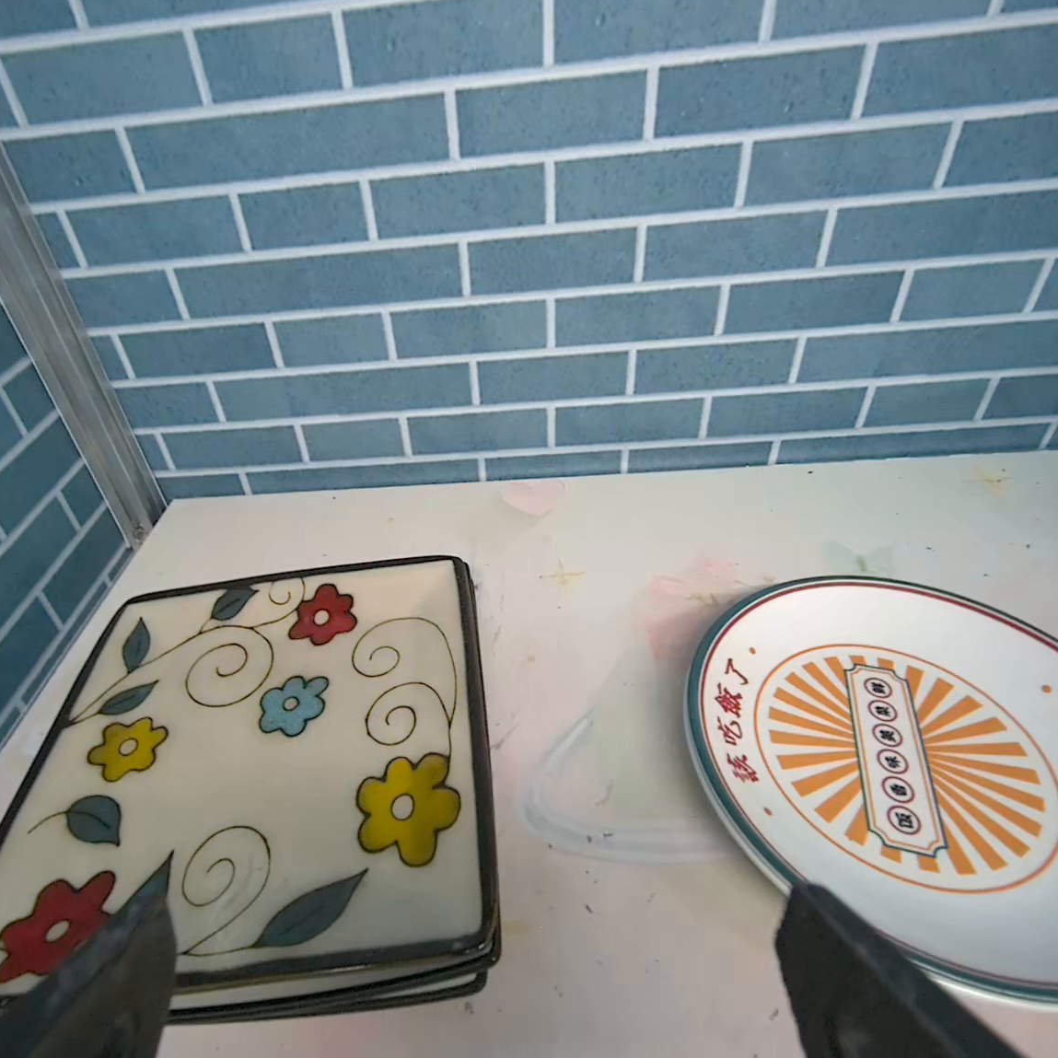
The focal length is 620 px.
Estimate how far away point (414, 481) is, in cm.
54.1
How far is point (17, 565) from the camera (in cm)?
45.0
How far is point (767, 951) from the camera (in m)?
0.246
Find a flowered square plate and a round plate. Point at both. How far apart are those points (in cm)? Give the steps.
Flowered square plate: pixel (268, 738), depth ≈ 32.9 cm
Round plate: pixel (931, 764), depth ≈ 29.2 cm
Offset across the image ≈ 32.5 cm
Depth offset = 32.9 - 29.2 = 3.7 cm
Total distance = sqrt(offset across the image^2 + depth offset^2) = sqrt(32.5^2 + 3.7^2) = 32.7 cm
